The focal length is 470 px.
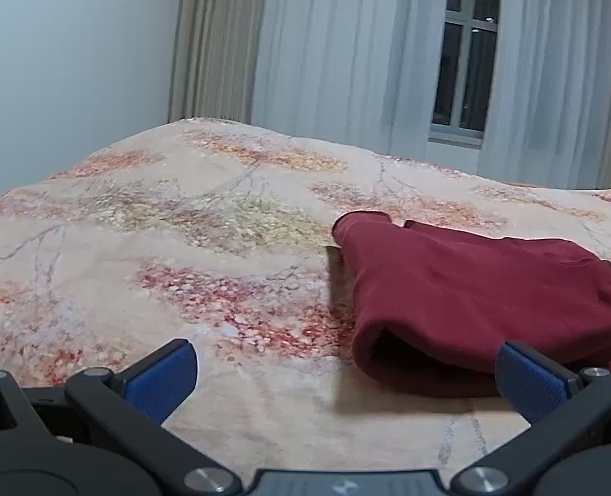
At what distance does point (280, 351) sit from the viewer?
29.4cm

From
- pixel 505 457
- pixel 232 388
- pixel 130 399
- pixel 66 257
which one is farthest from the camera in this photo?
pixel 66 257

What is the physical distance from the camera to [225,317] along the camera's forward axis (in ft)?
1.031

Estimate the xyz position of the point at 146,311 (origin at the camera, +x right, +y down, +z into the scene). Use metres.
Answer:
(-0.105, 0.042, 0.298)

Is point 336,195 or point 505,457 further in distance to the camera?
point 336,195

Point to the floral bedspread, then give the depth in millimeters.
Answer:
(102, 248), 392 millimeters

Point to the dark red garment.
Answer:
(481, 298)

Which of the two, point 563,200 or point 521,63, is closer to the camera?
point 563,200

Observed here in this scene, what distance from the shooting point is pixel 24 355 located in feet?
0.787

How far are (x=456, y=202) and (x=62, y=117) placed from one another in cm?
173.6

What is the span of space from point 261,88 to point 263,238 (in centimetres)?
256.1

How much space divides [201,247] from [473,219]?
1.429ft

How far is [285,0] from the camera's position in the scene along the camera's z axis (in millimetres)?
2649

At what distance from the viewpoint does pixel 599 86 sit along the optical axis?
2.540 metres

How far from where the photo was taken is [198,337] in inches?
11.13

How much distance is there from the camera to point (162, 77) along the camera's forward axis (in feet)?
8.689

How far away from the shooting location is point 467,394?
261 mm

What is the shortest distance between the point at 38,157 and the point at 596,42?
10.690 ft

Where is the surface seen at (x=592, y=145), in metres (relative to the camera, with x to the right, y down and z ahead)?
(1.902, -0.679, 2.667)
